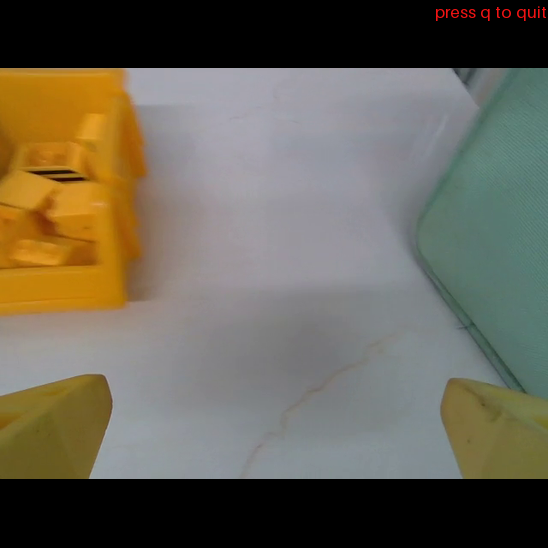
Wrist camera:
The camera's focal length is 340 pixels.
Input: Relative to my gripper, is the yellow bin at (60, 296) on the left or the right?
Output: Left.
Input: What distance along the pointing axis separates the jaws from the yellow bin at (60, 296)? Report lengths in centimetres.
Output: 10.2 cm.
